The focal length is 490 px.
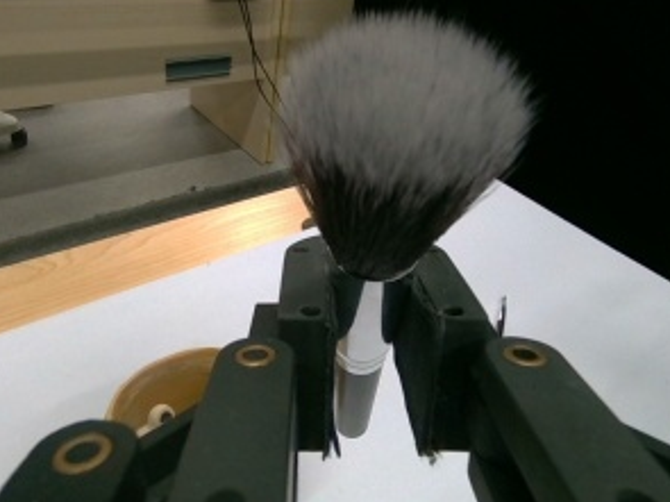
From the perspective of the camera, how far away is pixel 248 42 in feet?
4.997

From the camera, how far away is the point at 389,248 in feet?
0.251

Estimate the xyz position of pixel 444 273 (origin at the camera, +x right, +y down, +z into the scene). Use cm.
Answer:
(2.0, 0.4, 9.4)

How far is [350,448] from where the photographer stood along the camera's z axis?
0.310m

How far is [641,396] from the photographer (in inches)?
15.32

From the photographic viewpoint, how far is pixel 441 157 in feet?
0.220

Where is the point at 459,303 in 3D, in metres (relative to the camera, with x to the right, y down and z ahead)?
(0.021, 0.009, 0.084)

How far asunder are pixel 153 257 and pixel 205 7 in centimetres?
116.9

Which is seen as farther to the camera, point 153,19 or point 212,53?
point 212,53

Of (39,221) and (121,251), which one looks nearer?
(121,251)

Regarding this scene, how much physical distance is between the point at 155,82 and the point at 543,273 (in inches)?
50.24

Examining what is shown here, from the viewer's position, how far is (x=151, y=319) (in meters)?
0.363

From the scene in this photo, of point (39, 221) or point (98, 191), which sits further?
point (98, 191)

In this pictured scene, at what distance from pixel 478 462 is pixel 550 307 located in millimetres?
419

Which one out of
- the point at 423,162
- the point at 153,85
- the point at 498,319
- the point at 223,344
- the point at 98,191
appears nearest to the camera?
the point at 423,162

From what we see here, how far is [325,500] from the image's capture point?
282 mm

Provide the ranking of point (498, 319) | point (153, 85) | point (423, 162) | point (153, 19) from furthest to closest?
point (153, 85) > point (153, 19) > point (498, 319) > point (423, 162)

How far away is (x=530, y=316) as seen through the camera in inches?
17.36

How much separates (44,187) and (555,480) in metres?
1.727

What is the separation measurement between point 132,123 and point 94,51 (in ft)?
2.244

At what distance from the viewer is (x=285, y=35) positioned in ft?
5.141

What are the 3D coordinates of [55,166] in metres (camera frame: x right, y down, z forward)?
(-0.927, -0.279, 1.586)

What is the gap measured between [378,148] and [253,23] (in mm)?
1594
